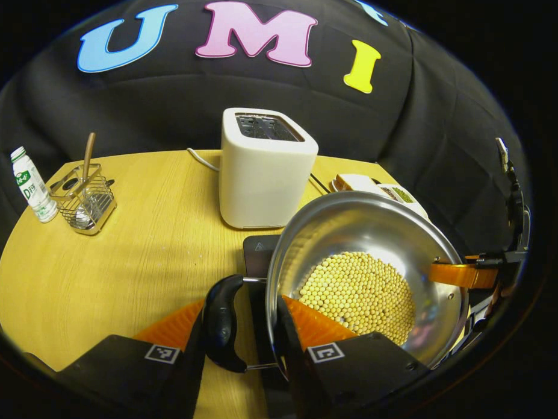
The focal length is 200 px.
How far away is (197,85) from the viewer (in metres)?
0.427

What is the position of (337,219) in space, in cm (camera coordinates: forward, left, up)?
(21.4, -6.6, -1.3)

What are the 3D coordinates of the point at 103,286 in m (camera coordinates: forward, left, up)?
(0.170, 0.246, -0.127)

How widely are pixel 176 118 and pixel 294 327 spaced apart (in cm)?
65.2

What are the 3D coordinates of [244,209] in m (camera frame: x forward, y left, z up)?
(0.279, 0.049, 0.000)

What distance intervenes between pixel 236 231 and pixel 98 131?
60.7 cm

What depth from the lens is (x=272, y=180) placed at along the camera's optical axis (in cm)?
24.8

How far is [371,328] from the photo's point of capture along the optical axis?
156mm

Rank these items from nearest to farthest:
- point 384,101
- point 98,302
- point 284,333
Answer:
point 284,333 → point 98,302 → point 384,101

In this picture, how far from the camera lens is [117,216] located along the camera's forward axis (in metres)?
0.271

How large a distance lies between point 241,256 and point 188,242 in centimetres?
8.8

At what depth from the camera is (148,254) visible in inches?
9.42

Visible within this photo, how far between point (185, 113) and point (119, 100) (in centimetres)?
23.8

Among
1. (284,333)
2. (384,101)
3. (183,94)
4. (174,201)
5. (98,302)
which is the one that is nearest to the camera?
(284,333)

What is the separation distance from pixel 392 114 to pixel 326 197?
0.889 m

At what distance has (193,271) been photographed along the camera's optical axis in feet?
0.794

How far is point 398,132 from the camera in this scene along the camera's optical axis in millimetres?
780

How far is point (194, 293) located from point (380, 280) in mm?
244

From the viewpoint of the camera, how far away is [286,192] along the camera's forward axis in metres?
0.270

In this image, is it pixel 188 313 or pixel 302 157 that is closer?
pixel 188 313

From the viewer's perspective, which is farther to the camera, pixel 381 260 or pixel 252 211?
pixel 252 211

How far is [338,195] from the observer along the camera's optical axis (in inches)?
8.01

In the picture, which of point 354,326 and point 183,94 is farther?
point 183,94
